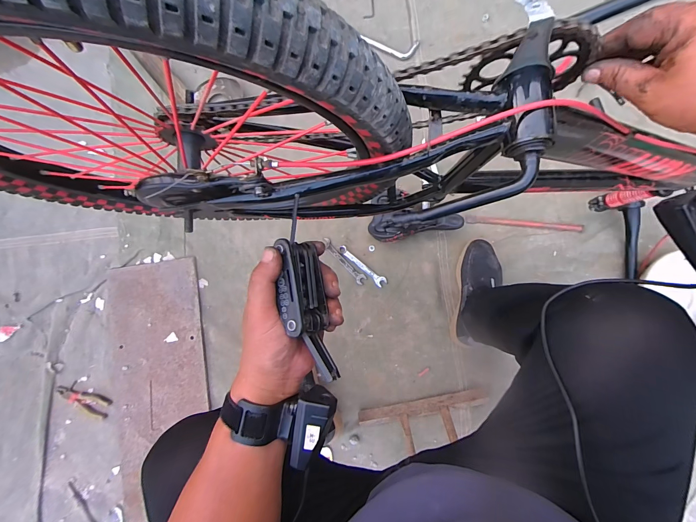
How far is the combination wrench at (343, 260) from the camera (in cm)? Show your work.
Edge pixels: (323, 240), (364, 283)
Actual size parallel to the image plane ≈ 15.9 cm
Size in pixels = √((364 - 323)² + (283 - 240)²) = 59 px
Focal length ≈ 310 px
Distance from the camera = focal length · actual size / size in pixels = 310 · 15.9 / 59 = 83.5 cm
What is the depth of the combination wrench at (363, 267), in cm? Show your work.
Edge pixels: (339, 249), (385, 285)
Actual size parallel to the image plane ≈ 15.7 cm
Size in pixels = √((385 - 339)² + (285 - 249)²) = 58 px
Distance from the camera = focal length · actual size / size in pixels = 310 · 15.7 / 58 = 83.9 cm
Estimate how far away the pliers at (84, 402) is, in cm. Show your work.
Edge pixels: (55, 390), (107, 413)
Actual size parallel to the image plane ≈ 16.9 cm
Size in pixels = √((107 - 55)² + (413 - 390)²) = 57 px
Distance from the camera = focal length · actual size / size in pixels = 310 · 16.9 / 57 = 91.9 cm
